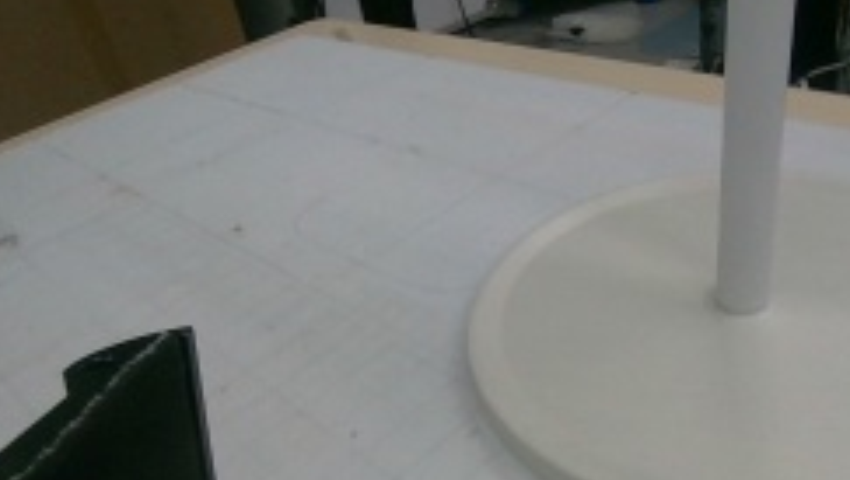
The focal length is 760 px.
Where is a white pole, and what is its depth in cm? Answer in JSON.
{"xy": [750, 261], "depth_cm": 26.3}
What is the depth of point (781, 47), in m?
0.223
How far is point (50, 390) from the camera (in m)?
0.325
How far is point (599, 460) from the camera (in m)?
0.229
